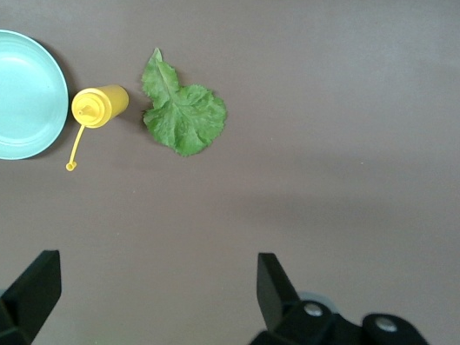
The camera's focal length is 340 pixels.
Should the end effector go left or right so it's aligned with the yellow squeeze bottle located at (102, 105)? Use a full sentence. The lateral correction needed for the yellow squeeze bottle located at (102, 105) is to the left.
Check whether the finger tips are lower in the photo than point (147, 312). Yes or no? No.
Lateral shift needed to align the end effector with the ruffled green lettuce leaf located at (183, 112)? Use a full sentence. The lateral offset of the ruffled green lettuce leaf located at (183, 112) from the gripper fingertips is 1.4cm to the right.
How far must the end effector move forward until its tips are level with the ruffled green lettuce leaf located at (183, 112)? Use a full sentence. The ruffled green lettuce leaf located at (183, 112) lies ahead of the gripper tips, along the gripper axis, by 37.3cm.
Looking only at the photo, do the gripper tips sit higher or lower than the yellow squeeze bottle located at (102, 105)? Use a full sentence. The gripper tips are lower in the photo.
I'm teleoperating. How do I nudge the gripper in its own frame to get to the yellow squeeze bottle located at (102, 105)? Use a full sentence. Measured from the fingertips in the gripper frame, the yellow squeeze bottle located at (102, 105) lies 8.2cm to the left, 7.0cm up and 23.7cm forward.
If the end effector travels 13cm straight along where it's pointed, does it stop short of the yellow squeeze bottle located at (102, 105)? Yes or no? yes
